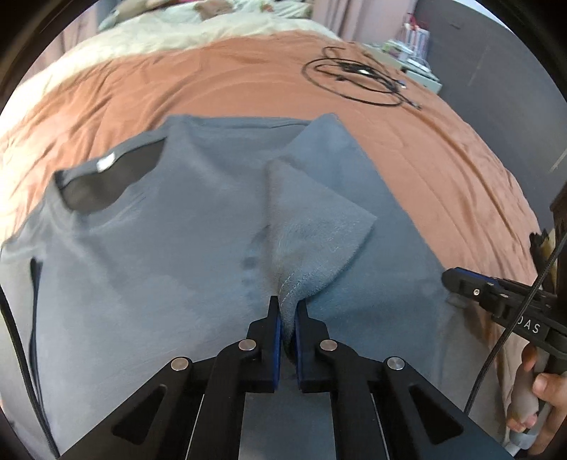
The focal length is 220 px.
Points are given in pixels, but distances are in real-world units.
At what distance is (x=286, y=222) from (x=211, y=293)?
0.223 ft

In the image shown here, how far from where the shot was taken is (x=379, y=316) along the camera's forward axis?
125 mm

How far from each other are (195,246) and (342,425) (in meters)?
0.134

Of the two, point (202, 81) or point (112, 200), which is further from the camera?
point (202, 81)

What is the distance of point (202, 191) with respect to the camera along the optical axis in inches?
6.33

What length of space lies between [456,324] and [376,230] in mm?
110

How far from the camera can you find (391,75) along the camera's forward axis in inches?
14.83

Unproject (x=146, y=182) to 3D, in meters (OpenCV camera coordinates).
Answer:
(-0.122, -0.056, 0.158)

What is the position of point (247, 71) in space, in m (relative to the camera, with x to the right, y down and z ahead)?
(-0.062, -0.286, 0.268)

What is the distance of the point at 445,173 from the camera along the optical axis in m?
0.221

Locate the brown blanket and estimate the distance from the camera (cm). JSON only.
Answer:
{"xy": [247, 81], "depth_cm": 25.3}

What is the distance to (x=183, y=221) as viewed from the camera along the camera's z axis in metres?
0.148

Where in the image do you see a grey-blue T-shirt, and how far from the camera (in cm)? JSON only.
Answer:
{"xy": [159, 247], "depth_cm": 13.7}

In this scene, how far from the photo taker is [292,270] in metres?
0.128

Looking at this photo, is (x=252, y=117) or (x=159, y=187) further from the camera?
(x=252, y=117)

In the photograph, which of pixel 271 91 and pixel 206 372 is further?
pixel 271 91

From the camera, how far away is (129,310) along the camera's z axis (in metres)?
0.114

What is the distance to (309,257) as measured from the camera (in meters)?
0.135

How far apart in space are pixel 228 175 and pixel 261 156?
0.121ft
